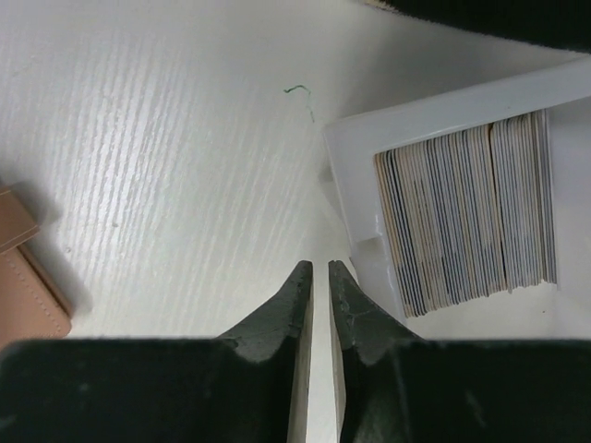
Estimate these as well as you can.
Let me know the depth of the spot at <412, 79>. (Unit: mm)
About 171 mm

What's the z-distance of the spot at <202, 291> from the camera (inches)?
About 7.5 in

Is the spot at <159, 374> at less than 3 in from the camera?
Yes

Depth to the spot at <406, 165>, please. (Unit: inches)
About 6.3 in

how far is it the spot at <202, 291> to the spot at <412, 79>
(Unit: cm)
About 13.5 cm

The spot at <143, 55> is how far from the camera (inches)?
About 6.3 in

